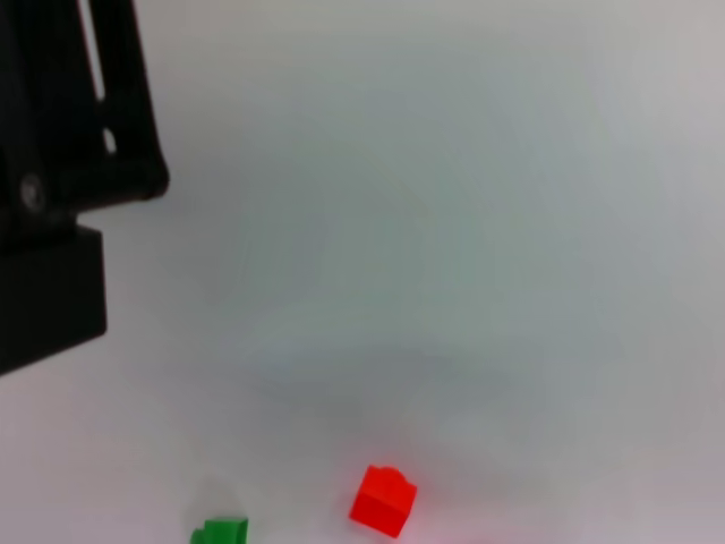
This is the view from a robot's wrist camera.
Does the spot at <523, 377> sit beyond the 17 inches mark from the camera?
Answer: no
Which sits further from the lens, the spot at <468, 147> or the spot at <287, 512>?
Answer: the spot at <468, 147>
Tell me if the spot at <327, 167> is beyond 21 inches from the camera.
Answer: no
